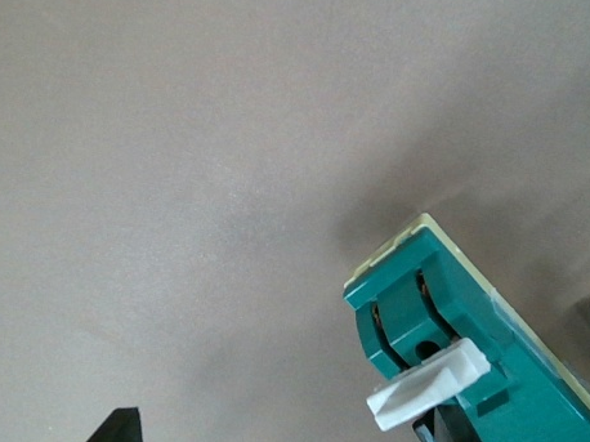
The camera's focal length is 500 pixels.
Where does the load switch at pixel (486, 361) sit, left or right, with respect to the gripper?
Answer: Right
